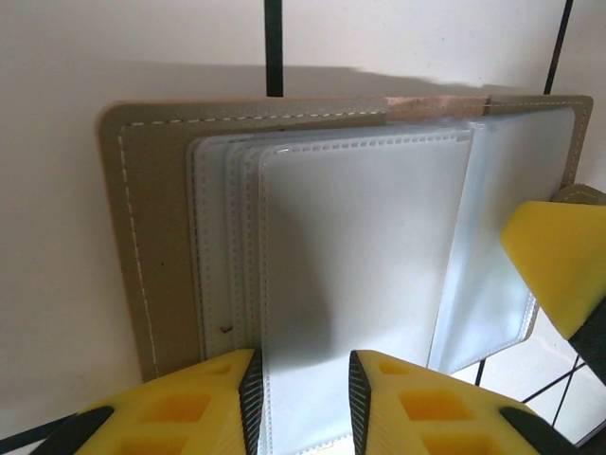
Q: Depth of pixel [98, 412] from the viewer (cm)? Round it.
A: 6 cm from the camera.
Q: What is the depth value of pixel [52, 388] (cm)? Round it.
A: Depth: 8 cm.
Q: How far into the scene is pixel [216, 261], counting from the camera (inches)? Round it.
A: Somewhere near 3 in.
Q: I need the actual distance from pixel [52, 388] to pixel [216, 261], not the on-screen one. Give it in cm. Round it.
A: Close to 4 cm.
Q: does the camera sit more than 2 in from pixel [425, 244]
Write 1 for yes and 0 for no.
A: 1
